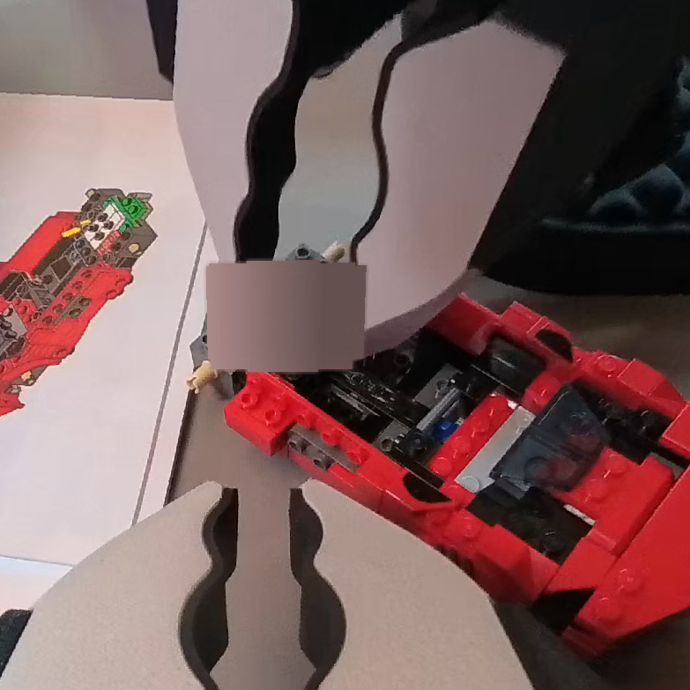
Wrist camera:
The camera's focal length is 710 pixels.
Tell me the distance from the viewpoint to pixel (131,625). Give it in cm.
~8.3 centimetres

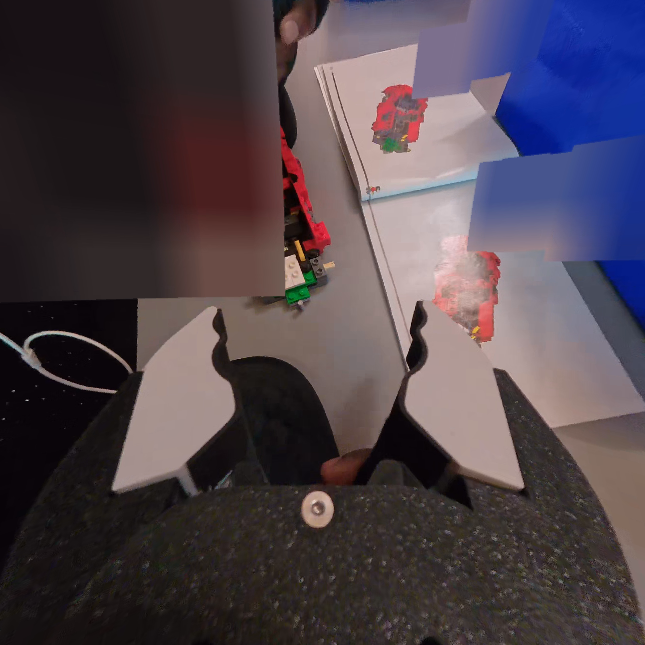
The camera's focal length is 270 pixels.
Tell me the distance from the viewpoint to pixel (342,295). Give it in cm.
~19.8 centimetres

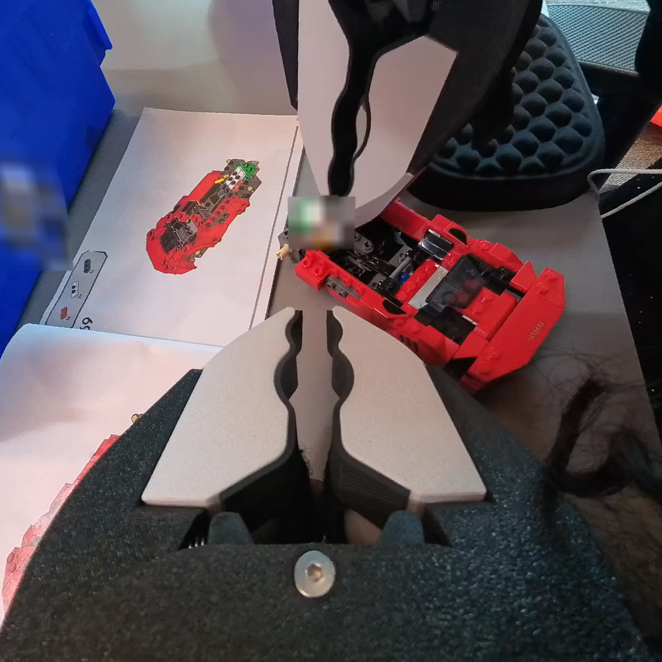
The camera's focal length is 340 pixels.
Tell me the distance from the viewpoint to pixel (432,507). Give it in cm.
~6.3 centimetres

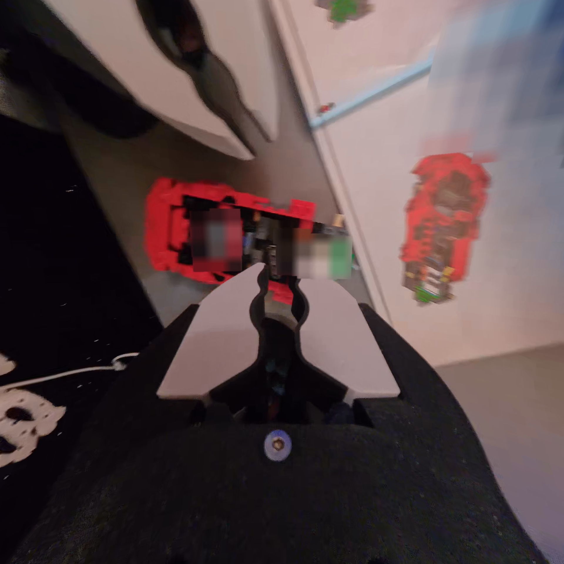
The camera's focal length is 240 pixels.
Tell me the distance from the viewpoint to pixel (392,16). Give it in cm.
~13.0 centimetres

